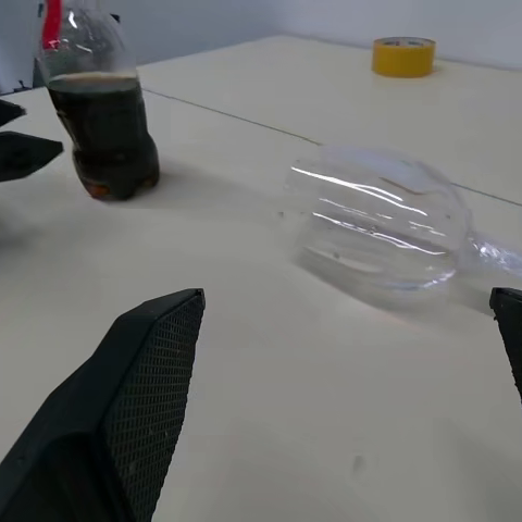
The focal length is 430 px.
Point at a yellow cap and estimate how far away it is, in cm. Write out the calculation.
Position in the image: (402, 57)
Opposite edges: (374, 55), (433, 59)
Span in pixels = √((433 − 374)² + (59 − 55)²) = 59 px
Real span ≈ 8.1 cm
Depth = focal length × real span ÷ span in pixels = 430 × 8.1 ÷ 59 = 59.0 cm
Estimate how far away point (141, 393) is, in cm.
6.6
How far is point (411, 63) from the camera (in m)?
0.57
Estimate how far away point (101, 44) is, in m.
0.28
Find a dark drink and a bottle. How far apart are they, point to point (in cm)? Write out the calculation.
Dark drink: at (100, 108), depth ≈ 28.3 cm
Bottle: at (88, 70), depth ≈ 27.6 cm
Gap across the image ≈ 2.3 cm
Depth gap = 28.3 − 27.6 = 0.7 cm
Distance = √(gap across the image² + depth gap²) = √(2.3² + 0.7²) = 2.4 cm
